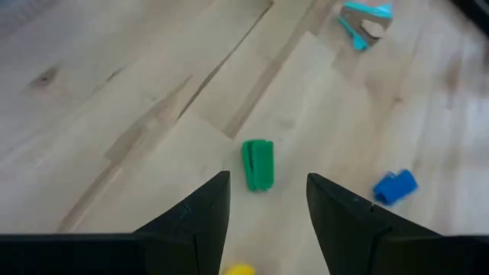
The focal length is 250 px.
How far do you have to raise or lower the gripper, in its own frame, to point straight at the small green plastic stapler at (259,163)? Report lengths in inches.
Down: 1.0 inches
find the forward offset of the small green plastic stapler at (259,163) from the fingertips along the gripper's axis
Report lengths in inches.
2.8 inches
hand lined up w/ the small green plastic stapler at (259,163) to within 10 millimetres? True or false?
False
